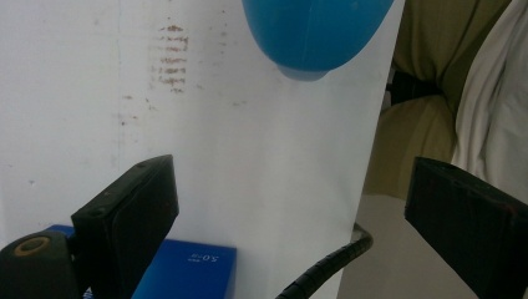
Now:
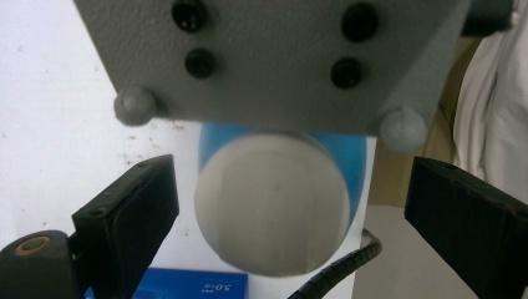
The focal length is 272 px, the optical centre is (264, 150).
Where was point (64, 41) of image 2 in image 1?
out of view
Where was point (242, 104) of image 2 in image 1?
moved
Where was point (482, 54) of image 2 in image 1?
[492, 42]
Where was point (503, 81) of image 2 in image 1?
[512, 69]
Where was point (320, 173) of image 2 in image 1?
moved
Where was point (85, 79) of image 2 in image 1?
[83, 32]
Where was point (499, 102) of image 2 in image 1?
[506, 91]
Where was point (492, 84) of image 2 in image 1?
[500, 72]
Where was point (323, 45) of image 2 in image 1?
moved
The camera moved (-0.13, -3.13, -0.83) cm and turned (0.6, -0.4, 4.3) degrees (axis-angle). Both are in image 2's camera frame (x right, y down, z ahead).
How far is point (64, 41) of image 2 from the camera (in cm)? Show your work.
In image 1: out of view, so can't triangulate
Estimated depth ~ 30.3 cm
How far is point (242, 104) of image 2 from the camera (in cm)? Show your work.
In image 1: it moved, so can't triangulate
Estimated depth ~ 7.3 cm
